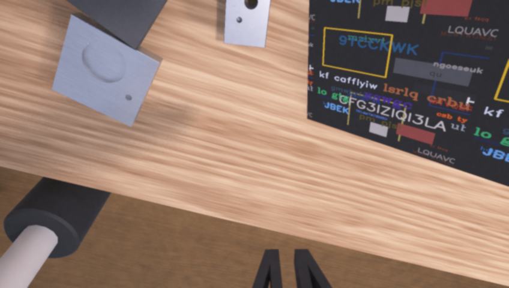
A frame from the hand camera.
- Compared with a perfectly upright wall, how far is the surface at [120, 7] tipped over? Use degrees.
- 90°.
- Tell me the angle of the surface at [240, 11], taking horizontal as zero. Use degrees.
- 0°.
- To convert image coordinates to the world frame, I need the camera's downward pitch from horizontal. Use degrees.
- 58°.
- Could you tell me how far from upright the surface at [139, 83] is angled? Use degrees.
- 90°.
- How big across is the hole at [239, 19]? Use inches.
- 0.2 in.
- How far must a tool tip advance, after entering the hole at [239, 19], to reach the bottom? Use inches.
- 0.3 in.
